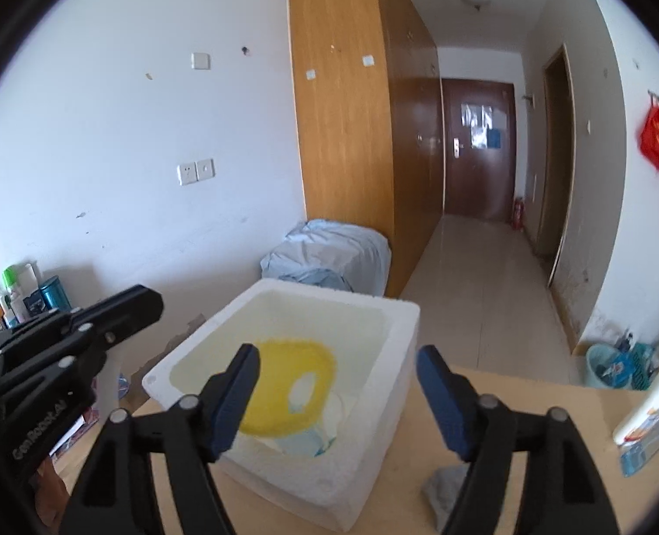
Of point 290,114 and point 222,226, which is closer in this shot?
point 222,226

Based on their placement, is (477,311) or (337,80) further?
(477,311)

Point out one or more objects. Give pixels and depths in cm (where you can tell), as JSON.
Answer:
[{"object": "wooden wardrobe", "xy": [346, 112], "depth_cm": 129.5}, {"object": "wooden table", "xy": [533, 400], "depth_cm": 24.7}, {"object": "white foam box", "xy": [394, 356], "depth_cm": 17.0}, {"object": "yellow soft ring", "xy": [289, 374]}, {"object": "white spray bottle", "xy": [656, 400]}]

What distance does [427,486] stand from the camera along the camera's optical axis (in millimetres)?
181

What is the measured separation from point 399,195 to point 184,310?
4.192 feet

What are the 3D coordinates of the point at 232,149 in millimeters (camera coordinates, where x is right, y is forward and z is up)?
(-455, 1113, 557)

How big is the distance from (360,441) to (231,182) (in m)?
1.24

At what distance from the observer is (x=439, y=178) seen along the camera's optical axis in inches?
114.33

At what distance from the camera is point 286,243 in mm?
1495

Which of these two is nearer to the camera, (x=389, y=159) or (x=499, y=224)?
(x=389, y=159)

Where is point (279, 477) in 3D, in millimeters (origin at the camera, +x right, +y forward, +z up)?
(-25, 99, -102)

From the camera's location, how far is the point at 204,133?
0.96m

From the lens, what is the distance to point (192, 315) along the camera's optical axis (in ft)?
3.52

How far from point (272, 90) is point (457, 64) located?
9.789 ft

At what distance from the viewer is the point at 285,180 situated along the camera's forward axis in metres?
1.48

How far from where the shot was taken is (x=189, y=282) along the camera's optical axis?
3.414 ft

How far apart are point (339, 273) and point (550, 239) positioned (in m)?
2.35

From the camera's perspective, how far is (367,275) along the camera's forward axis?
1331 mm
